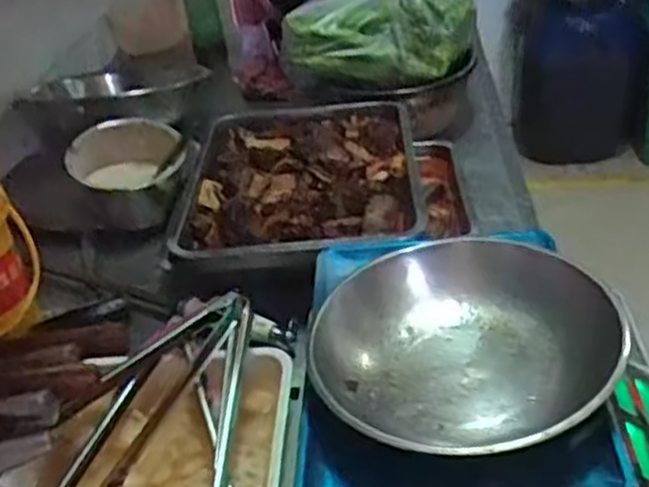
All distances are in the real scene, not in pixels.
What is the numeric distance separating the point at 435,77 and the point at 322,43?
17.4 centimetres

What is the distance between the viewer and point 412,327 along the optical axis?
2.184 ft

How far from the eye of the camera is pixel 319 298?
769mm

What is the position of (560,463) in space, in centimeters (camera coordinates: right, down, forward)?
(17.6, 16.4, 53.9)

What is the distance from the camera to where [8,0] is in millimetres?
1464

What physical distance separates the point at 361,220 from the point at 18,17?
0.95m

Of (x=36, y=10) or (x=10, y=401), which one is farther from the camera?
(x=36, y=10)

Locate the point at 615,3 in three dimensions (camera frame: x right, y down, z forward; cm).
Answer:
(73.0, -60.2, 186.0)

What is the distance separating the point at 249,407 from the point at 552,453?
282 millimetres

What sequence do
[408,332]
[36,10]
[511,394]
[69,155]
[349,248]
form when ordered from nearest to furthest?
[511,394] → [408,332] → [349,248] → [69,155] → [36,10]

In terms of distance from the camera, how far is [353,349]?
1.957 ft

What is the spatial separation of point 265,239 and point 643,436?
451 millimetres

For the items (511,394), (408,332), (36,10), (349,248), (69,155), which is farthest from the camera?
(36,10)

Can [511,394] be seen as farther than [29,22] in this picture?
No

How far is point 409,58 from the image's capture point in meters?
1.06

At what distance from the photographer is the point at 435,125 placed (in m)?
1.18

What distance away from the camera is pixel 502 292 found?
661mm

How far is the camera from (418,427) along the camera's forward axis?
57.1 centimetres

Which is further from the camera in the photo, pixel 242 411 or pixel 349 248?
pixel 349 248

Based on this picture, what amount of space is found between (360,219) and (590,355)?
0.34m

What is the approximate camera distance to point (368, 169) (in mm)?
903

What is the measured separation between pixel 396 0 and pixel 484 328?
1.740 ft

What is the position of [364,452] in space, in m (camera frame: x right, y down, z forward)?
(0.031, 0.161, 0.570)
